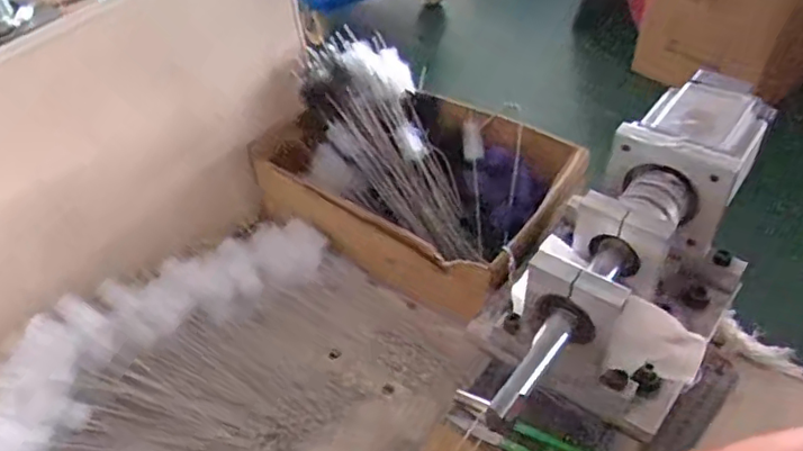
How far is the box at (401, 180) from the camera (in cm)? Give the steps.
Edge pixels: (299, 72), (560, 213)
Actual span: about 28.6 cm
Span in the image = sqrt((560 - 299)^2 + (213 - 72)^2) = 297 px
Focal length: about 650 px
Depth = focal length * actual span / span in the image = 650 * 28.6 / 297 = 62.6 cm
